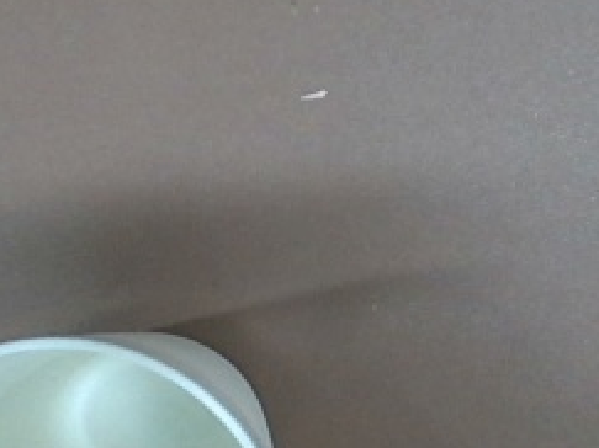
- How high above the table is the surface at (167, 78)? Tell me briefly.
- Its height is 0 mm.
